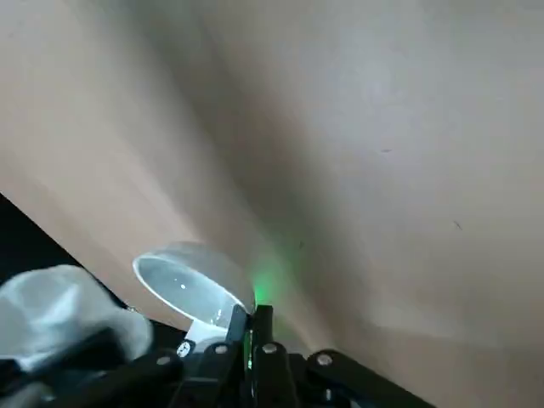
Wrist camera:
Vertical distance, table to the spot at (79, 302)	22.4 cm
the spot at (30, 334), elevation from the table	25.4 cm
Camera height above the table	25.8 cm
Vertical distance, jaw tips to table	20.3 cm
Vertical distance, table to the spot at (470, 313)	0.0 cm
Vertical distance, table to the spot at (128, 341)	22.5 cm
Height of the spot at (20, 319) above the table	25.1 cm
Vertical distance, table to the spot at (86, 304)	22.3 cm
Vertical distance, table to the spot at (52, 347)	25.4 cm
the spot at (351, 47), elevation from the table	0.0 cm
